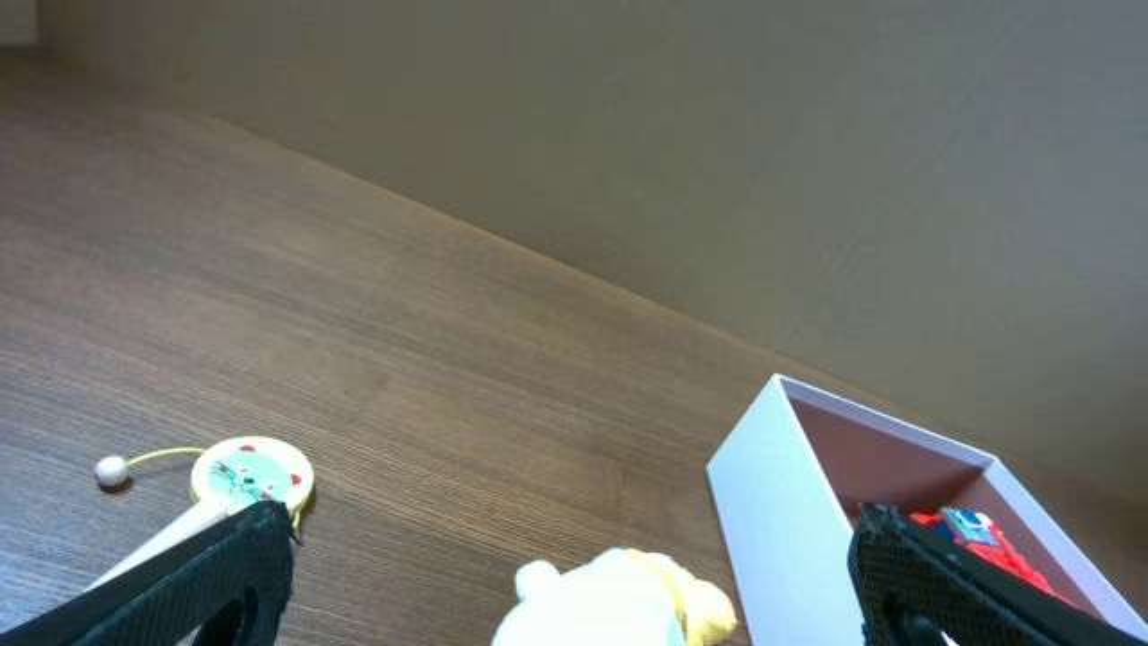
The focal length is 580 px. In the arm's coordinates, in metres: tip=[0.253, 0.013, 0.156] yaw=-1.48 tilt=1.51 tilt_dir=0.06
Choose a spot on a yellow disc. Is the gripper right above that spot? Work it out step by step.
Yellow disc: pixel (253, 469)
Where the gripper would land: below the picture
Offset right in the picture ~ -0.091 m
Offset up in the picture ~ 0.131 m
Picture right, in the arm's axes = (cos(yaw), sin(yaw)) = (cos(-1.48), sin(-1.48)) = (0.091, -0.996)
Picture up, in the arm's axes = (-sin(yaw), cos(yaw)) = (0.996, 0.091)
Move = offset right * picture right + offset up * picture up = -0.091 * (0.091, -0.996) + 0.131 * (0.996, 0.091) = (0.122, 0.103) m
Goal = tip + move = (0.253, 0.013) + (0.122, 0.103) = (0.375, 0.116) m
Distance to move = sqrt(0.122**2 + 0.103**2) = 0.160 m
Lined up (within 0.02 m)? 0.160 >= 0.02, so no
